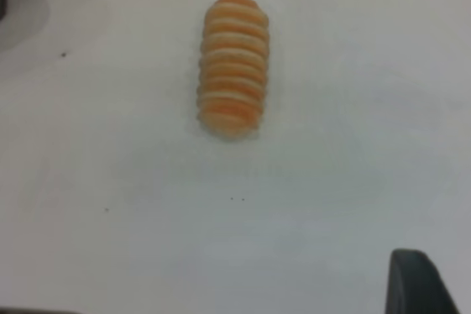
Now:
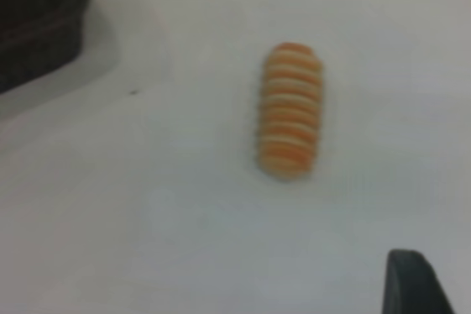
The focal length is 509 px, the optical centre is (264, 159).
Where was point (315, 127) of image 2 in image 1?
[261, 82]
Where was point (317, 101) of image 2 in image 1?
[263, 55]
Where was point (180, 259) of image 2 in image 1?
[120, 228]
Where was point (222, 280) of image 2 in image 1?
[167, 247]
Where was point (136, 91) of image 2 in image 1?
[67, 53]
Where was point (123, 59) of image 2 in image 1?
[52, 18]
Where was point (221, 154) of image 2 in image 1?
[162, 116]
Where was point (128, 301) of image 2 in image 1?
[64, 275]
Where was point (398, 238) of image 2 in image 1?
[351, 193]
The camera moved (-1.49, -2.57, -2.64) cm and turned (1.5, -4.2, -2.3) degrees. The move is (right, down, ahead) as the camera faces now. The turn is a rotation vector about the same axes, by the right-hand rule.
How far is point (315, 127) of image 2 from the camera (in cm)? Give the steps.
In image 1: (261, 82)
Lens distortion: small
Corrected for the turn = (261, 82) rotated by (-1.5, 4.2, 2.3) degrees = (301, 96)
Disparity in y = 96 − 127 = -31 px
Pixels from centre = 96 − 159 = -63 px
Depth = (focal length × move down − pixels from centre × move ahead) ÷ disparity = (509 × (-2.57) − (-63) × (-2.64)) ÷ (-31) = (-1308.13 − 166.32) ÷ (-31) = -1474.45 ÷ (-31) = 47.6 cm
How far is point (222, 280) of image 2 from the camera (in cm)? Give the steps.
In image 1: (167, 247)
Lens distortion: small
Corrected for the turn = (167, 247) rotated by (-1.5, 4.2, 2.3) degrees = (201, 257)
Disparity in y = 257 − 280 = -23 px
Pixels from centre = 257 − 159 = 98 px
Depth = (focal length × move down − pixels from centre × move ahead) ÷ disparity = (509 × (-2.57) − 98 × (-2.64)) ÷ (-23) = (-1308.13 − (-258.72)) ÷ (-23) = -1049.41 ÷ (-23) = 45.6 cm
